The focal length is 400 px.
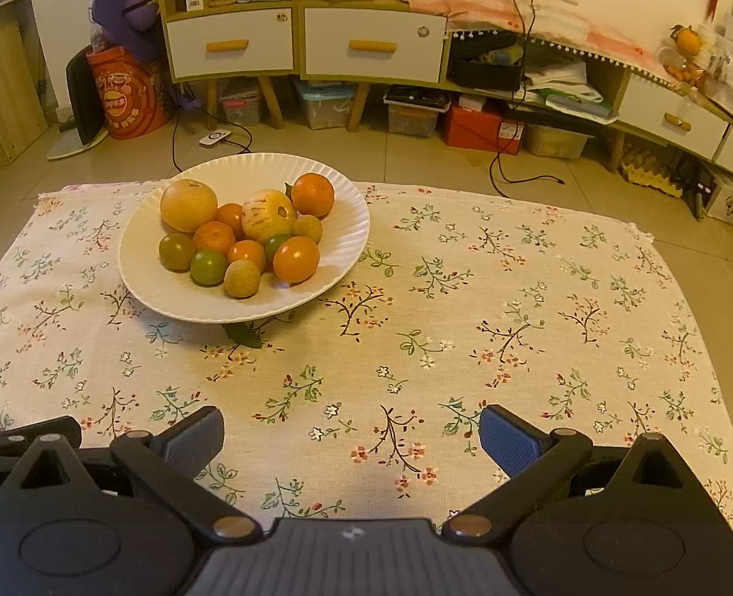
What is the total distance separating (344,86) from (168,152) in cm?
56.7

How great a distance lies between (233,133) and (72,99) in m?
0.60

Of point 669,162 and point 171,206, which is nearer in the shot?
point 171,206

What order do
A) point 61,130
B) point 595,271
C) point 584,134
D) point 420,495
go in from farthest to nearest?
point 61,130 > point 584,134 > point 595,271 > point 420,495

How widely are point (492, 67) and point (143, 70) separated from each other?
1057mm

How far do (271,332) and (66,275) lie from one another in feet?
0.74

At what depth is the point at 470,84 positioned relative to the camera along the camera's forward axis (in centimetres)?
95.9

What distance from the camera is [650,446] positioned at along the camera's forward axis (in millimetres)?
71

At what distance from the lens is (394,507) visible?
21.4 centimetres

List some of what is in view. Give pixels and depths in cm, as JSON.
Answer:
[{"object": "pale striped melon", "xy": [269, 216], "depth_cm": 31.2}, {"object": "white ribbed plate", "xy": [343, 229], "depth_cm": 32.9}, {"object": "green leaf", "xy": [243, 336], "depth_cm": 29.2}, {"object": "large yellow fruit", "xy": [189, 205], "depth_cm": 30.6}]

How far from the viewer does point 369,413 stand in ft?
0.83

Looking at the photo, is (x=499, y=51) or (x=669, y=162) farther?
(x=669, y=162)

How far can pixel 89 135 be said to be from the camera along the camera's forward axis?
1080 millimetres

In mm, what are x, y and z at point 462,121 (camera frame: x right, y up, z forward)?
(278, 508, 1057)

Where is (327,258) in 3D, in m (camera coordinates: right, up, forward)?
(-0.030, 0.031, 0.311)

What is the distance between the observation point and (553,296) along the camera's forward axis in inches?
13.00

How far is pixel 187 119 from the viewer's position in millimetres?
1185

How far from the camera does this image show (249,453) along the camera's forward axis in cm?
23.4
